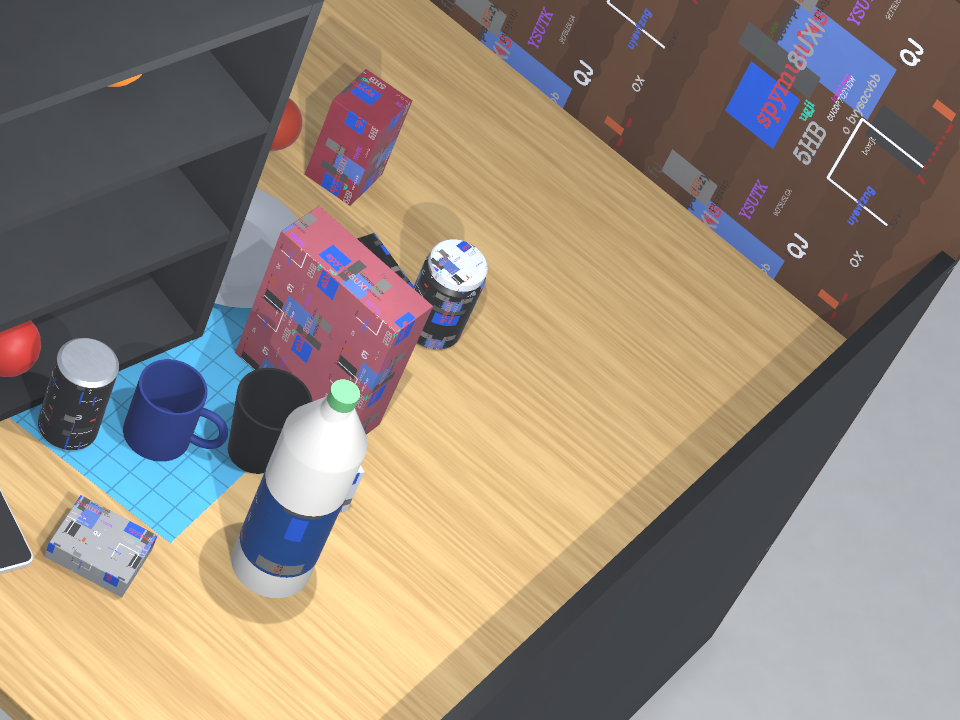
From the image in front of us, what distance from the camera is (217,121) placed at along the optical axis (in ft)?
9.89

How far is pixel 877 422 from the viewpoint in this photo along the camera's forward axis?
14.544ft

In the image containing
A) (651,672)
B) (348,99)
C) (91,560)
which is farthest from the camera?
(651,672)

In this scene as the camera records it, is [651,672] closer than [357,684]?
No

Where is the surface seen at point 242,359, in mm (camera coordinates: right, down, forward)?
(-268, -1, 3311)

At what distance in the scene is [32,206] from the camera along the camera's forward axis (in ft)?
9.42

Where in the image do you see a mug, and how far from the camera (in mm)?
(169, 412), 3127 mm

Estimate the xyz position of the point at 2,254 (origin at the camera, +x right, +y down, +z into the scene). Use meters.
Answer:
(-0.497, -0.110, 3.054)

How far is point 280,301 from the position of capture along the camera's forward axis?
3214 millimetres

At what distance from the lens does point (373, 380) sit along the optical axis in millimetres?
3177

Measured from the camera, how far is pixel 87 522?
3.08 meters

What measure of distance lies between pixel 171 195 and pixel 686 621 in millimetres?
959

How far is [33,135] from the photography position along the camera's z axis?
2928 mm

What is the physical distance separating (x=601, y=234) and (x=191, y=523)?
72.1cm

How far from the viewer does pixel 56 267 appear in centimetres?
306.5

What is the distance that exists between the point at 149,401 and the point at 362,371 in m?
0.23

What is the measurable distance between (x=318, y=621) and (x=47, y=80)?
0.70 meters

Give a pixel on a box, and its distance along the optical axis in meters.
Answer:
(358, 137), 3.429 meters

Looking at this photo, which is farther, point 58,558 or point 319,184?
point 319,184
